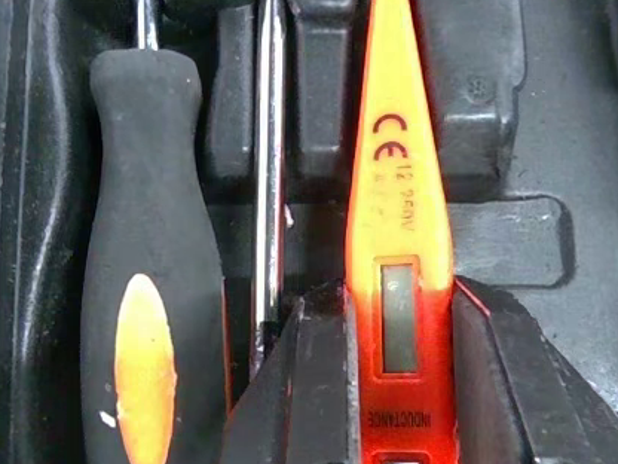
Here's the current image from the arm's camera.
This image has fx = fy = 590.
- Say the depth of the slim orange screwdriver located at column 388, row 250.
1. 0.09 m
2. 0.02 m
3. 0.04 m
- 1. 0.09 m
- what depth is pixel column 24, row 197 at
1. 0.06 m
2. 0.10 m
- 2. 0.10 m
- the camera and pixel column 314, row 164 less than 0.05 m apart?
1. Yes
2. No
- 2. No
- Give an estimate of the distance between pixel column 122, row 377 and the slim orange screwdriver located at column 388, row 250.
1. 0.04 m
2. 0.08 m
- 1. 0.04 m
